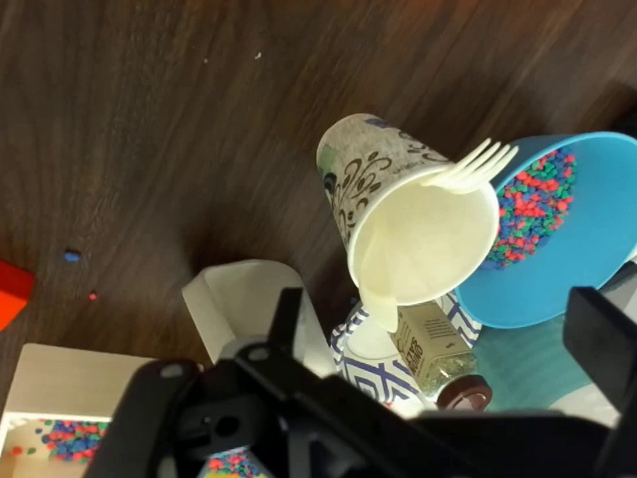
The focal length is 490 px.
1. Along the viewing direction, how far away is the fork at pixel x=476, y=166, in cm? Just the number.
22.0
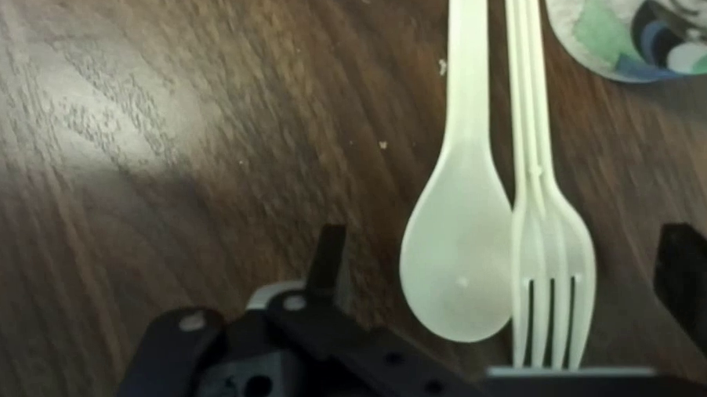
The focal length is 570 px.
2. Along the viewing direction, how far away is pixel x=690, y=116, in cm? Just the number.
17.1
